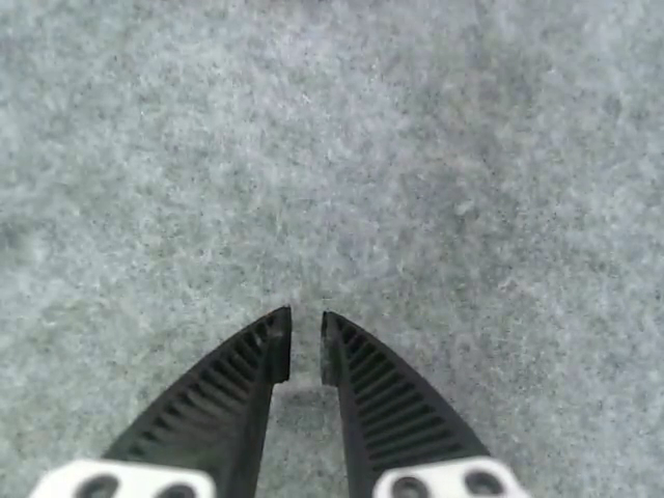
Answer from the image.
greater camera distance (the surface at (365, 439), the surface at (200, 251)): The surface at (200, 251).
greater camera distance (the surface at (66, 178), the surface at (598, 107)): The surface at (598, 107).
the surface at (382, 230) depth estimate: 14 centimetres.
